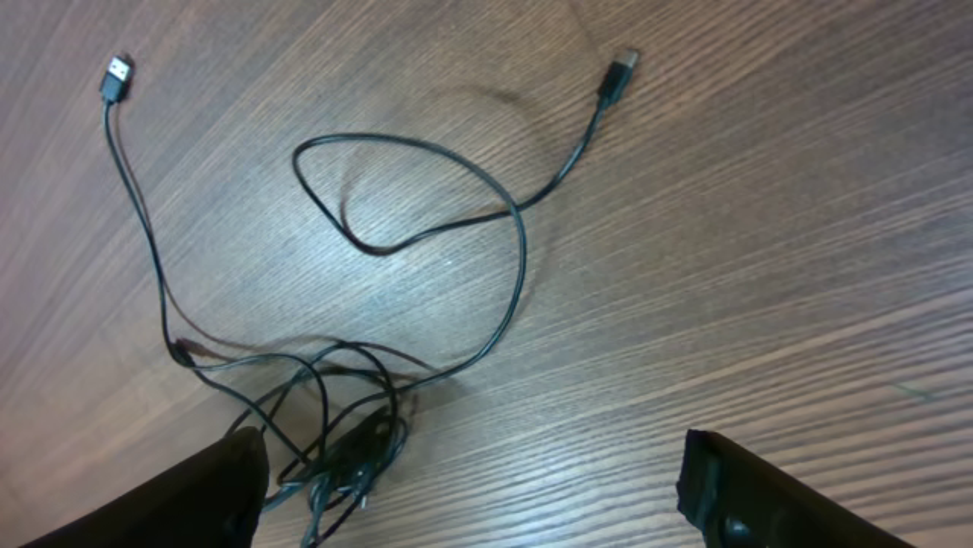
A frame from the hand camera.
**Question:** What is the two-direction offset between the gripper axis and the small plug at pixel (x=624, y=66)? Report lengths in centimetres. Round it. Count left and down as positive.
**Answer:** (-6, -6)

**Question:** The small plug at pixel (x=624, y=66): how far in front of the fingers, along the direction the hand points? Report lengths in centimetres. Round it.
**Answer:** 17

